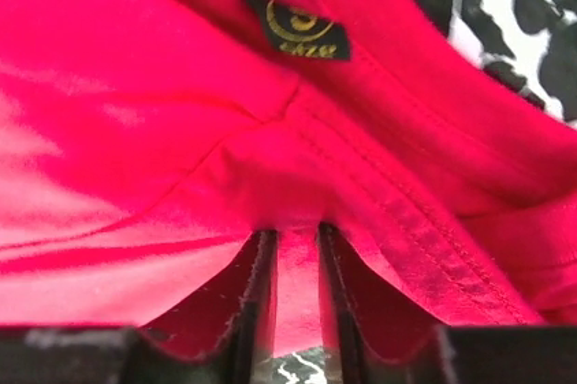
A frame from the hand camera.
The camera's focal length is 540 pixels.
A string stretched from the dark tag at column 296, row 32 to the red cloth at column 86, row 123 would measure 6 cm.
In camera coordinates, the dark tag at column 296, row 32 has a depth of 11 cm.
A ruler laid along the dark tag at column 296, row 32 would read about 2 cm.
